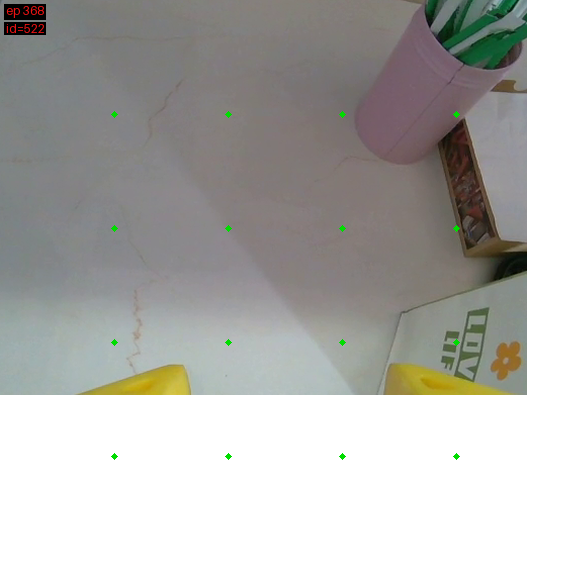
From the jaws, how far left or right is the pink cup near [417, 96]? The horizontal offset in the image from the tool tip to the pink cup near [417, 96] is 129 millimetres to the right.
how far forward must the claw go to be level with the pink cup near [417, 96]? Depth-wise, along the approach, the pink cup near [417, 96] lies in front of the fingers by 338 millimetres.
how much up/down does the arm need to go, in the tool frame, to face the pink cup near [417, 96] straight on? Looking through the wrist camera, the vertical separation between the gripper's forward line and the pink cup near [417, 96] is 29 millimetres up.
